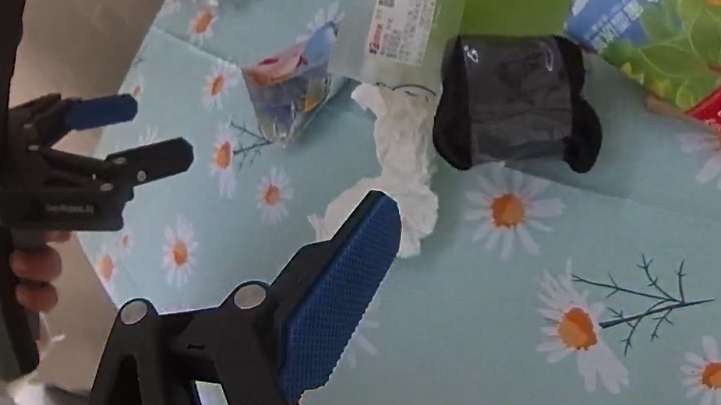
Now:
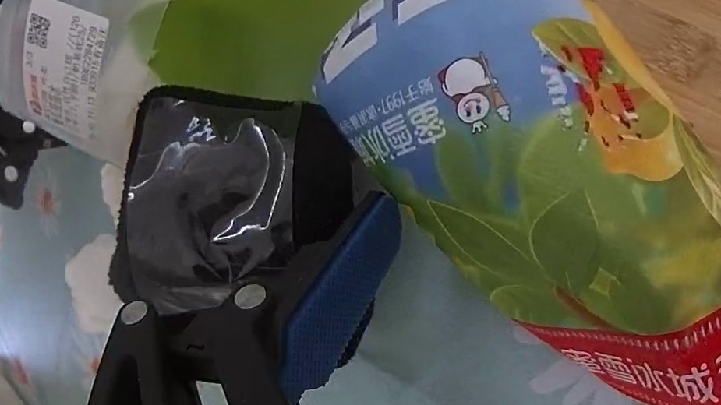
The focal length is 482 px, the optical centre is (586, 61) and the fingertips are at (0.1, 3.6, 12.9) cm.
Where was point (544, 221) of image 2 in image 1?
[693, 28]
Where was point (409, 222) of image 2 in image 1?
[625, 76]
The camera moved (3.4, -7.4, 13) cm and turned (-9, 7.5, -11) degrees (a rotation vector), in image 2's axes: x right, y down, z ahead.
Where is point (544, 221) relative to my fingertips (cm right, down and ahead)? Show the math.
Match in image 1: (693, 28)
Lens distortion: small
Without the rotation = (693, 28) rotated by (9, -7.5, 11) degrees = (642, -32)
Disparity in y = -32 - 221 = -253 px
Pixels from centre = -32 - 61 = -93 px
Depth = (focal length * move down - pixels from centre * move ahead) / disparity = (482 * (-7.4) - (-93) * 13) / (-253) = (-3566.8 - (-1209)) / (-253) = -2357.8 / (-253) = 9.3 cm
Right of the camera = (x - centre x) * depth / focal length = (544 - 586) * 9.3 / 482 = -0.8 cm
Down from the camera = (y - centre y) * depth / focal length = (221 - 61) * 9.3 / 482 = 3.1 cm
From the fingertips = (right, down, depth) - fingertips = (-0.8, 3.1, 9.3) - (0.1, 3.6, 12.9) = (-0.9, -0.5, -3.6) cm
Would the fingertips close on that exact spot? maybe
